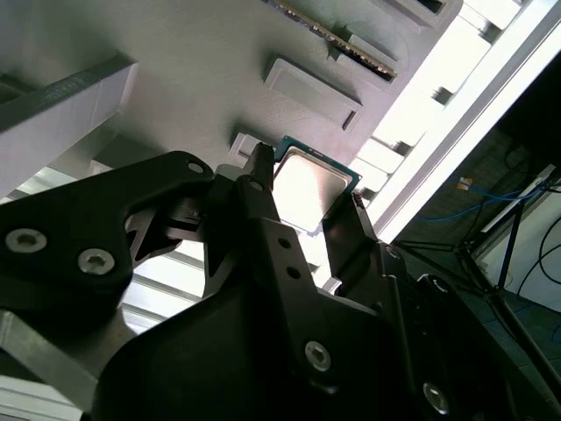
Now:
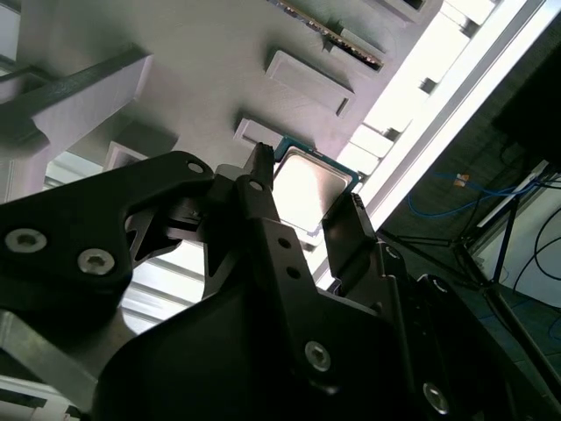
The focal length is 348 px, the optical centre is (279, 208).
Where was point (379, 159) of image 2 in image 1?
[389, 174]
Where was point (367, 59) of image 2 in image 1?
[378, 68]
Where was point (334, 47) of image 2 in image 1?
[341, 55]
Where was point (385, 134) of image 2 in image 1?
[394, 148]
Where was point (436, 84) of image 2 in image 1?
[452, 94]
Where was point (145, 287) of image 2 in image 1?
[136, 308]
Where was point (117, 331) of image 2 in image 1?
on the gripper
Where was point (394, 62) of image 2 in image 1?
[407, 71]
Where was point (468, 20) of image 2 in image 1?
[489, 24]
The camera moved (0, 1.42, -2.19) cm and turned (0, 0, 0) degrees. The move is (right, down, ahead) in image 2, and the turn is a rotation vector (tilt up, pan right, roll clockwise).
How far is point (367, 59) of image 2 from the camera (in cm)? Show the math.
Same point in image 1: (378, 68)
Lens distortion: small
Corrected for the turn = (378, 68) rotated by (0, 0, 0) degrees = (378, 68)
Shift in x = 378 − 367 = 11 px
Pixels from centre = 378 − 279 = 99 px
Depth = (focal length × move right − pixels from centre × move ahead) ÷ shift = (348 × 0 − 99 × (-2.19)) ÷ 11 = (0 − (-216.81)) ÷ 11 = 216.81 ÷ 11 = 19.7 cm
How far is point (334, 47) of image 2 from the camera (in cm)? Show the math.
Same point in image 1: (341, 55)
Lens distortion: small
Corrected for the turn = (341, 55) rotated by (0, 0, 0) degrees = (341, 55)
Shift in y = 55 − 47 = 8 px, too small to triangulate
Depth by eye ≈ 19.4 cm
